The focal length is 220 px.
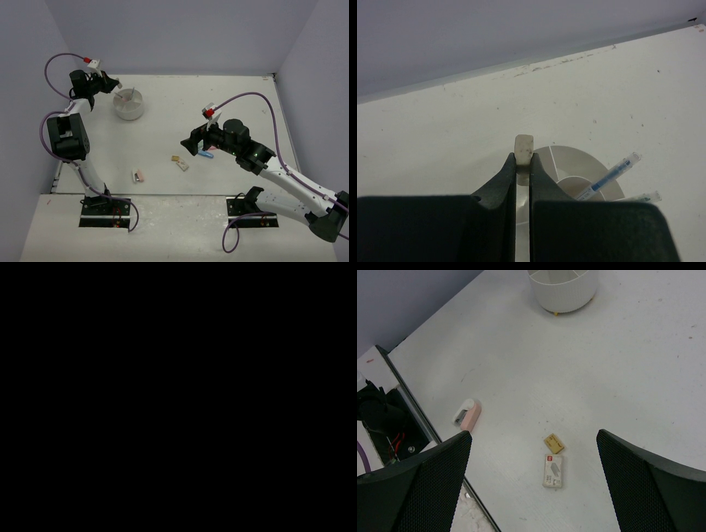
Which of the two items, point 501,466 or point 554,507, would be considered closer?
point 554,507

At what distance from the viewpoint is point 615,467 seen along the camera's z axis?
11.4 centimetres

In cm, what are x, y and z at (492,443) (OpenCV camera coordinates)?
(-8.5, 7.6, 42.1)

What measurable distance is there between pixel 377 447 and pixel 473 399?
0.249 m

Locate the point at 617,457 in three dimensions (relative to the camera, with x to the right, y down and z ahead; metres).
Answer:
(0.043, 0.028, 0.112)

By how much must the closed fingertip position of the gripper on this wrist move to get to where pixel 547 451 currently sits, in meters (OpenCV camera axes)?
(0.022, 0.067, 0.239)

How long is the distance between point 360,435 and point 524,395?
0.415 m

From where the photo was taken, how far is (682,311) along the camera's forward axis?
1.385 feet

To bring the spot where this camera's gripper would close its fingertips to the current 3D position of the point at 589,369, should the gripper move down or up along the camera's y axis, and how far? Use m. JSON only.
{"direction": "up", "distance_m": 0.087}

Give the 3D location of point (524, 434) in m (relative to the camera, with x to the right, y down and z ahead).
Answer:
(-0.022, 0.057, 0.412)

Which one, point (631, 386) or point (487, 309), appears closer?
point (631, 386)

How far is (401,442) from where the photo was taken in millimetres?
457

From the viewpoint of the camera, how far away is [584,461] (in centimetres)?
36.6

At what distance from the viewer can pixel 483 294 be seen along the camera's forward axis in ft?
1.952

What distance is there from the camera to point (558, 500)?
1.159 ft

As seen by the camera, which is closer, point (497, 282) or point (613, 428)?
point (613, 428)

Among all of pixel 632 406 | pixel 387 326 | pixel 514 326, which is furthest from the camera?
pixel 387 326

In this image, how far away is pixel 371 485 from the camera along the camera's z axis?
0.060m

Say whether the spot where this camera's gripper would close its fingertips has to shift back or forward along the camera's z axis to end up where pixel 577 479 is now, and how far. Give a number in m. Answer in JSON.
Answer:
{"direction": "forward", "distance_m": 0.208}

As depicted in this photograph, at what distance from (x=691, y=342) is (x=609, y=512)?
33.9 cm

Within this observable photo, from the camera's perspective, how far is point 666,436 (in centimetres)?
34.7

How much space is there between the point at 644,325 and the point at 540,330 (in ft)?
0.717

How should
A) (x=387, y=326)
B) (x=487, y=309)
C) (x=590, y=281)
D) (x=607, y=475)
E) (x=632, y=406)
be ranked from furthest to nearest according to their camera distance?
(x=387, y=326), (x=487, y=309), (x=590, y=281), (x=632, y=406), (x=607, y=475)

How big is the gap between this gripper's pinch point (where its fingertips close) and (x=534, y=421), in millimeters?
267

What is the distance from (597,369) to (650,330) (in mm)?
134

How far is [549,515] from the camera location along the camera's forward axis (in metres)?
0.349

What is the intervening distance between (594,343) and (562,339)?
0.072m
